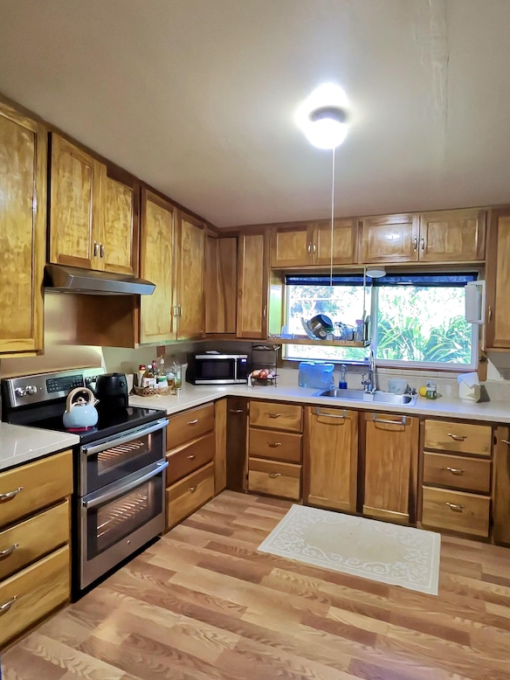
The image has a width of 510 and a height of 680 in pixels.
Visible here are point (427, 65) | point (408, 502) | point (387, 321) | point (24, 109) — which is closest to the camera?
point (427, 65)

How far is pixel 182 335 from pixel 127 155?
139 cm

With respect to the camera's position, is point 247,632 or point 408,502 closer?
point 247,632

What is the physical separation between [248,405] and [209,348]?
3.41 feet

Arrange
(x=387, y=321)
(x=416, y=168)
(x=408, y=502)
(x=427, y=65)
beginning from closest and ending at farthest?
(x=427, y=65) < (x=416, y=168) < (x=408, y=502) < (x=387, y=321)

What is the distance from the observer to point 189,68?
1.61 metres

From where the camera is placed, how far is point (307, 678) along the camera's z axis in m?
1.66

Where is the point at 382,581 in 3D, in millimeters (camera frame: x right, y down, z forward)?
(700, 1327, 2272)

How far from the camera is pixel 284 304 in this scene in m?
3.86

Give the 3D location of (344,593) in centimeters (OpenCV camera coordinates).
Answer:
(47, 133, 219)

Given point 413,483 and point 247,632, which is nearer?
point 247,632

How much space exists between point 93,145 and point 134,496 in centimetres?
199

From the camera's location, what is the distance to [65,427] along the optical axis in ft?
7.19

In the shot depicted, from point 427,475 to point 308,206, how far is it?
2.12 meters

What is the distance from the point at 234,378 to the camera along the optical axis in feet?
12.0

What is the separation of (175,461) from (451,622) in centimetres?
177

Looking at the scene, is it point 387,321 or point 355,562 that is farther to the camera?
point 387,321

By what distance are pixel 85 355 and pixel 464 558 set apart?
2.71m

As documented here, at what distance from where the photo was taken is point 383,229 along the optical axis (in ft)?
10.3

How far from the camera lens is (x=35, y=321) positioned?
2048 mm

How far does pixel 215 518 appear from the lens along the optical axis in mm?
2971

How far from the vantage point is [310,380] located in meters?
3.58

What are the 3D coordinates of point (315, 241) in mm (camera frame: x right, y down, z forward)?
(501, -811, 3360)
